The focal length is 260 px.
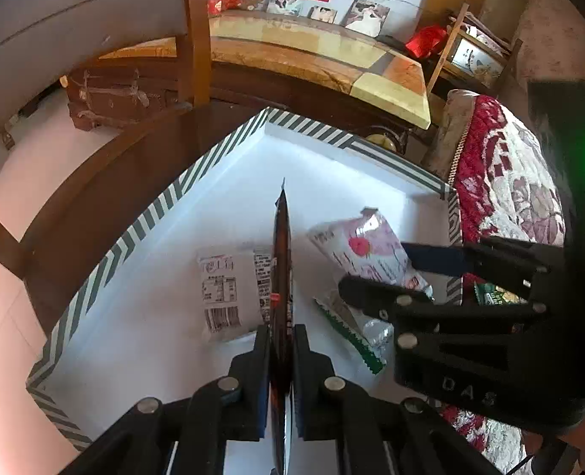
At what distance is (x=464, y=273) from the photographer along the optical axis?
0.135m

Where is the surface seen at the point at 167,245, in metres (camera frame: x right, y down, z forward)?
(-0.092, 0.004, 0.178)

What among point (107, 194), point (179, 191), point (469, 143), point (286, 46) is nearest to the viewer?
point (179, 191)

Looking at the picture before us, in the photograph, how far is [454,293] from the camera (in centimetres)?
16.5

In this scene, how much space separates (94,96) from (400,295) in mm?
1201

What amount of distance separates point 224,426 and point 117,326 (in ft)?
0.404

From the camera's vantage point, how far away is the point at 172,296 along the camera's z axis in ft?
0.516

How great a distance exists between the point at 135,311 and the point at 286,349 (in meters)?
0.111

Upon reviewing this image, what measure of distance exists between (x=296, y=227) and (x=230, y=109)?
0.223 m

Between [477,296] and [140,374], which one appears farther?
[477,296]

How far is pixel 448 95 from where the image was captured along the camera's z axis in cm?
60.6

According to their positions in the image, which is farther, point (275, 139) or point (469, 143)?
point (469, 143)

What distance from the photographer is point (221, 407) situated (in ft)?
0.208

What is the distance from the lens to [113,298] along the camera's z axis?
142 millimetres

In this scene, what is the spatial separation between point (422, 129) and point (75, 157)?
4.127ft

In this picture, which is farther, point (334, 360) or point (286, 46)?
point (286, 46)

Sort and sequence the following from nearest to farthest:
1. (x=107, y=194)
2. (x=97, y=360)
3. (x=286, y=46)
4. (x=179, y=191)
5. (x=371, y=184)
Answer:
(x=97, y=360)
(x=179, y=191)
(x=107, y=194)
(x=371, y=184)
(x=286, y=46)

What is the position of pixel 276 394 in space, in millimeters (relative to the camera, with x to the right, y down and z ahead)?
(-6, 64, 93)

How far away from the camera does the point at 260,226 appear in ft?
0.670

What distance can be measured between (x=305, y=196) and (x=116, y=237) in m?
0.168

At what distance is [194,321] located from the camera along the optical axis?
151mm

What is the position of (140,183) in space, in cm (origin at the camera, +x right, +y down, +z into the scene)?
(-14.7, -5.6, 22.0)

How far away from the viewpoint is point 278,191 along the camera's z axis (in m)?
0.230
